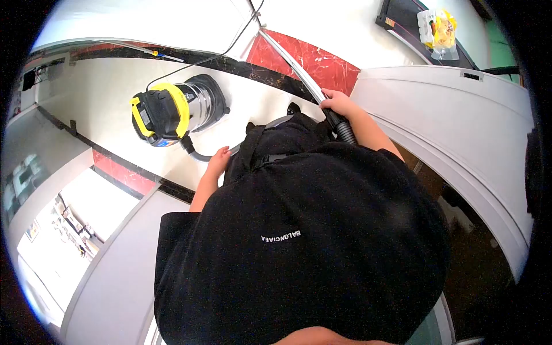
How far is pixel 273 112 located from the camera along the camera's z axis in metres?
1.218

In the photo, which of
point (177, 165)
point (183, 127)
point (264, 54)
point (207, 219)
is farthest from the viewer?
point (177, 165)

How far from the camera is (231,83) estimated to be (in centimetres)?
115.1

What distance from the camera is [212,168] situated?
1.771 ft

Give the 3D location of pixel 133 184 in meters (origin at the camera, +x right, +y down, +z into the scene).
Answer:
(-1.635, 0.134, 1.639)

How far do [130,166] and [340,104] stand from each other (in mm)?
2138

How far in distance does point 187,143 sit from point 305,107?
0.828 m

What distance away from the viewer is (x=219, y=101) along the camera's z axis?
109.0cm

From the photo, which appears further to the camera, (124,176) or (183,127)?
(124,176)

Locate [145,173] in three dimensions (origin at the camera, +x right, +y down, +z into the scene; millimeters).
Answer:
(-1352, 8, 1562)

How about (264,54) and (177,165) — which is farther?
(177,165)

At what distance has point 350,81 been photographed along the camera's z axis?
1.064 m

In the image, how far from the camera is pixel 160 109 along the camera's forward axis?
0.645 metres

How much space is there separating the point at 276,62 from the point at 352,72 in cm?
55.7

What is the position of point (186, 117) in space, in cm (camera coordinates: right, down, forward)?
(-40.8, -26.9, 75.8)

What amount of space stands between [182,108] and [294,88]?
77.2 cm

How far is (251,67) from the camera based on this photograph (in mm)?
1067

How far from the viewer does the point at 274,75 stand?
1.088 metres

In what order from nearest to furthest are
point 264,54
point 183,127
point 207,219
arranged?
point 207,219 → point 183,127 → point 264,54

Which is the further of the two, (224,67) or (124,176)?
(124,176)

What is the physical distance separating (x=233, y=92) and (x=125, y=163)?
1.586m

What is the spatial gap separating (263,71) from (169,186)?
141.0cm

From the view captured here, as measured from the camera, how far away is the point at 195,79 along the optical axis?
108.4 centimetres
